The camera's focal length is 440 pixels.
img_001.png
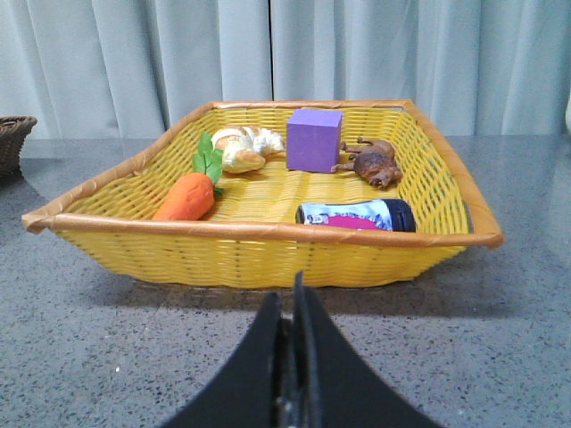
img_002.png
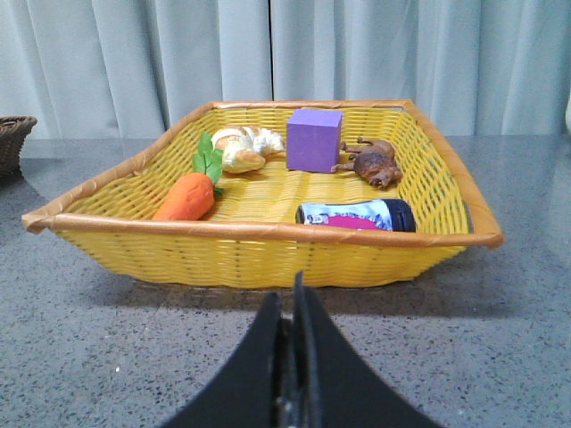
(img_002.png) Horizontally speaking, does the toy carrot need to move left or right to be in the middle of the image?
right

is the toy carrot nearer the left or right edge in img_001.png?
left

